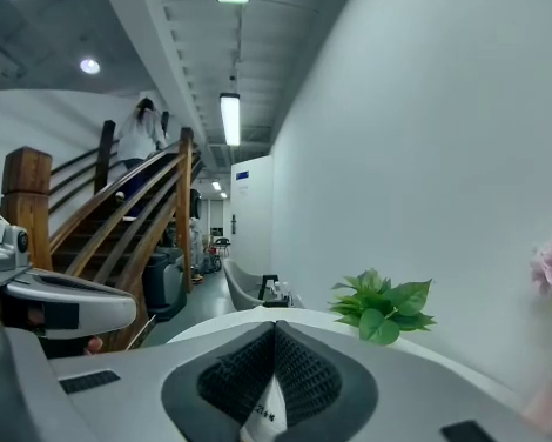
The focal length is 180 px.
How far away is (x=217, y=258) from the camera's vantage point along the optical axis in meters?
3.49

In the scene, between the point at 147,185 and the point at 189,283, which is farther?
the point at 189,283

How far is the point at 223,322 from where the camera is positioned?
0.45 metres

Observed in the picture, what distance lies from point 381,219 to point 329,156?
1.672ft

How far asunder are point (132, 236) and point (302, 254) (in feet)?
4.29

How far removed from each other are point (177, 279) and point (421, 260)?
2.17m

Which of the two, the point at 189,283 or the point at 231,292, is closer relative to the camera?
the point at 231,292

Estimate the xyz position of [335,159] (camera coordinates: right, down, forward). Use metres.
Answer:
(0.295, -0.311, 0.850)

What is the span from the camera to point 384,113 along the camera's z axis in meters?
0.50

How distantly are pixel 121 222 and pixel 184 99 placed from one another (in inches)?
61.83

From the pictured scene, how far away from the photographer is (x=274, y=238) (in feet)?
7.80

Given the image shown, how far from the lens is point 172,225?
7.560ft

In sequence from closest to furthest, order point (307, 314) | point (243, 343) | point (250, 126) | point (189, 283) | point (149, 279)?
point (243, 343)
point (307, 314)
point (149, 279)
point (189, 283)
point (250, 126)

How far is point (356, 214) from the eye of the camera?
67.3 centimetres

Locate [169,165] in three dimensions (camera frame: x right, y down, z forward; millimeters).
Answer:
(-1213, -655, 1835)

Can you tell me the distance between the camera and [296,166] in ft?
4.91

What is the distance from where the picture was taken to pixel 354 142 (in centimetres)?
69.2

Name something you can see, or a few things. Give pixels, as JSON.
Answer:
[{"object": "printed tissue pack", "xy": [264, 412]}]
